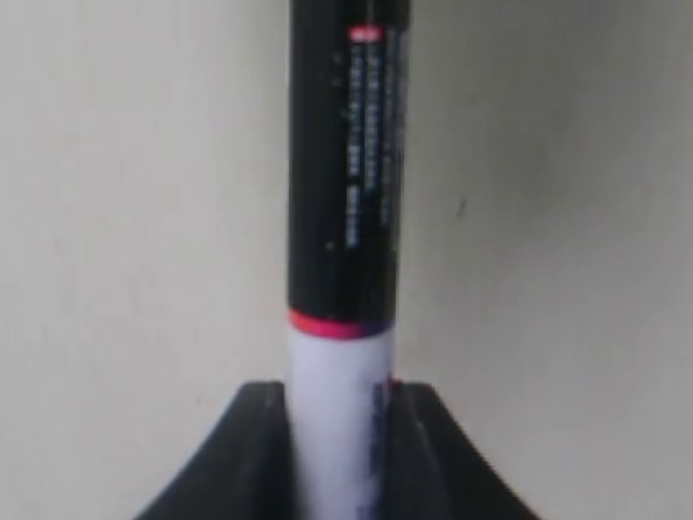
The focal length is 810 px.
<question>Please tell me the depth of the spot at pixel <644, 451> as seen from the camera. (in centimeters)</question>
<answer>15.5 centimeters</answer>
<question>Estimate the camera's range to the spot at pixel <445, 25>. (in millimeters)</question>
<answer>127 millimeters</answer>
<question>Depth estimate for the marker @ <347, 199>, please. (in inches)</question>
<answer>3.5 inches</answer>
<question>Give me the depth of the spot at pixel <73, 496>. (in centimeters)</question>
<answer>20.2 centimeters</answer>
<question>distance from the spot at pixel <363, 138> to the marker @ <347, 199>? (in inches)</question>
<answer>0.3 inches</answer>
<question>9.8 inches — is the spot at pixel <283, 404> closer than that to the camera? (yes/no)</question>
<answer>yes</answer>
